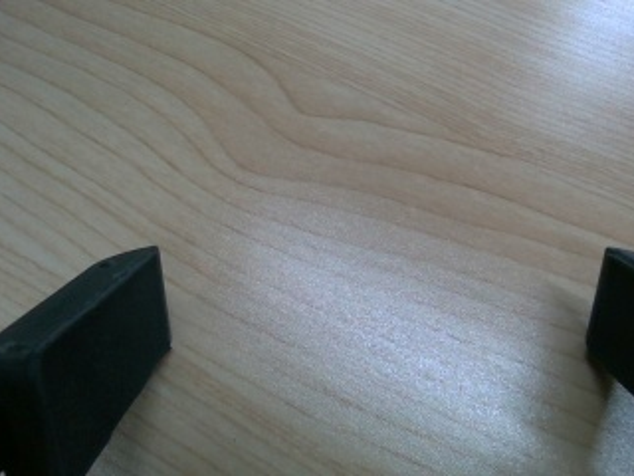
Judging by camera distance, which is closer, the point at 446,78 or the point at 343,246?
the point at 343,246

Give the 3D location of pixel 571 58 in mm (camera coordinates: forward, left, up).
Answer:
(133, -81, 57)

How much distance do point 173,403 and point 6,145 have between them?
0.303 feet

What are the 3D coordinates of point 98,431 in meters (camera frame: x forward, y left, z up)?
(0.067, 0.033, -0.030)

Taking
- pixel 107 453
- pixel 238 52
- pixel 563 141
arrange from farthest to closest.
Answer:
1. pixel 238 52
2. pixel 563 141
3. pixel 107 453

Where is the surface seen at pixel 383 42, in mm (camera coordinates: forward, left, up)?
(140, -22, 64)

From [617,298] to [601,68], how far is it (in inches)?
3.61

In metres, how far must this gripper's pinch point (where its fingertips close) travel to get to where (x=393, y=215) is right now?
0.01

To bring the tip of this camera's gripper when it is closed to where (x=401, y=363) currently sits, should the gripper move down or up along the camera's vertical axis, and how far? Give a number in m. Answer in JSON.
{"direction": "down", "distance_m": 0.022}

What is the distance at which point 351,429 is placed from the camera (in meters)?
0.09

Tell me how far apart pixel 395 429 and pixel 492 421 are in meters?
0.02

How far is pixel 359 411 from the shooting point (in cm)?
9.4

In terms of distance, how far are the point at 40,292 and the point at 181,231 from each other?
0.120 ft

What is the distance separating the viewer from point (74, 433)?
6.2 centimetres

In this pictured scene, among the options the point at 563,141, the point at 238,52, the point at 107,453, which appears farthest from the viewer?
the point at 238,52

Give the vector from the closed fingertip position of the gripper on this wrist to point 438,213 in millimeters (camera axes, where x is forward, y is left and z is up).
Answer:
(1, -18, 13)

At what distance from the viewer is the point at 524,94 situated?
0.13m

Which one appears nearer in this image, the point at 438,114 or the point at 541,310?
the point at 541,310

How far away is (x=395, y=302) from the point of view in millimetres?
103

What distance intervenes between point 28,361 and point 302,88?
10.4cm

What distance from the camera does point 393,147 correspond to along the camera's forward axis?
122mm

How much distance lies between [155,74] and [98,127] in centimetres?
2.5

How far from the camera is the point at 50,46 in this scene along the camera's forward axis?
5.76 inches

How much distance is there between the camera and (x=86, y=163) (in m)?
0.12

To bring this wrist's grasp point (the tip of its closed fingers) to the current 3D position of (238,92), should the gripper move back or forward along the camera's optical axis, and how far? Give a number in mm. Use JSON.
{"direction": "forward", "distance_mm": 22}

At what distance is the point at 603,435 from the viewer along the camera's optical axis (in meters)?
0.09
